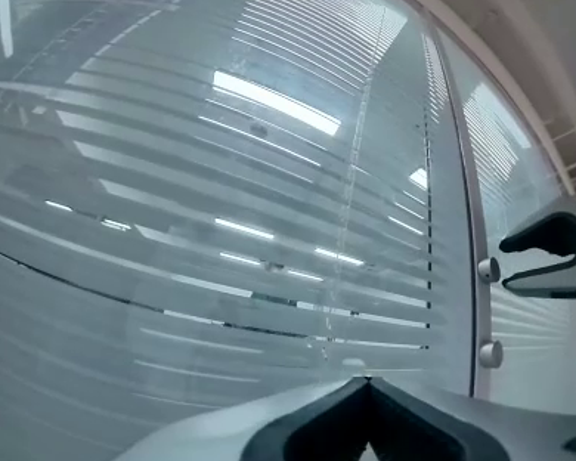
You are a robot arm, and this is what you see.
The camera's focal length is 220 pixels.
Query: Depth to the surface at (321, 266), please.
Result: 0.168 metres
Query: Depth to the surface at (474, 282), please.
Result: 0.180 metres
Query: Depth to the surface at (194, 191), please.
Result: 0.161 metres
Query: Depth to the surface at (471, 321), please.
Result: 0.166 metres
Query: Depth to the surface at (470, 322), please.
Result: 0.166 metres
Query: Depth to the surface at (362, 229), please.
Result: 0.189 metres
